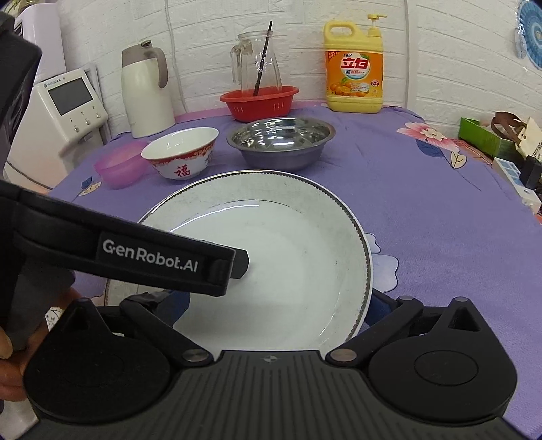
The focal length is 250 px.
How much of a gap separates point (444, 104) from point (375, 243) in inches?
28.03

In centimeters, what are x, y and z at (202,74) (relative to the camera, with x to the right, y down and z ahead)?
(-19.5, -40.9, 60.8)

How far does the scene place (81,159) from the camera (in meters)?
0.614

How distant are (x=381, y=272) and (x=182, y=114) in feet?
2.304

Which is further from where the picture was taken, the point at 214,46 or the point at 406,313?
the point at 214,46

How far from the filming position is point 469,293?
0.147 meters

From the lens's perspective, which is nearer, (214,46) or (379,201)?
(379,201)

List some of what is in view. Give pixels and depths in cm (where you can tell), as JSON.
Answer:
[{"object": "screen", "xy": [71, 101], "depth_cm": 49.5}, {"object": "glass pitcher", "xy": [257, 64]}]

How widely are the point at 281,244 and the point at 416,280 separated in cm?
10.9

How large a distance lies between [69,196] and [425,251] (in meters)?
0.536

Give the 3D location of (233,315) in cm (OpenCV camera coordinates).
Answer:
(-2.2, 5.5, 13.8)

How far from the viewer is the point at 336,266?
0.138 metres

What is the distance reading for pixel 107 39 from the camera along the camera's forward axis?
50.6 cm

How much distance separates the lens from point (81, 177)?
0.416 m

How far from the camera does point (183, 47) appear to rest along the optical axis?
0.554 metres

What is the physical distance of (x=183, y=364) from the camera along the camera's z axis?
52 millimetres

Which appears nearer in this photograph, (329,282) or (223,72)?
(329,282)

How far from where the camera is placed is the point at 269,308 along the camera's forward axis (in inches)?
5.41
